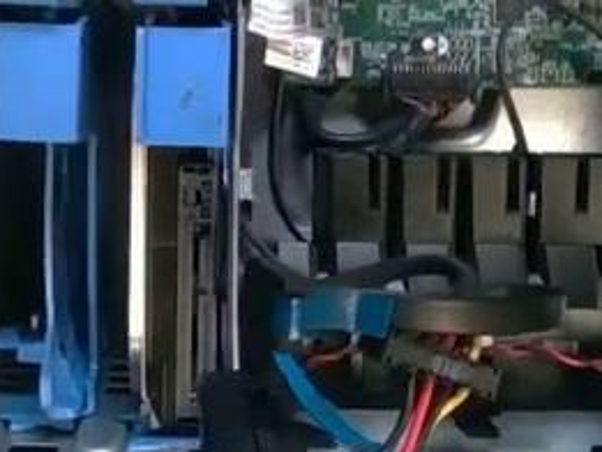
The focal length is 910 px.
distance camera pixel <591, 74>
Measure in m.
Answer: Somewhere near 0.350 m.
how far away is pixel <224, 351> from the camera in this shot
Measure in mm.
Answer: About 216 mm.
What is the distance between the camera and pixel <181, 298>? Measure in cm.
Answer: It's roughly 21.3 cm from the lens.
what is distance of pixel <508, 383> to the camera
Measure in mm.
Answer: It's roughly 281 mm from the lens.
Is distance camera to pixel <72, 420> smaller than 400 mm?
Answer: Yes
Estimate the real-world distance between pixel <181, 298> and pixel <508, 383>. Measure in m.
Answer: That's roughly 0.115 m.
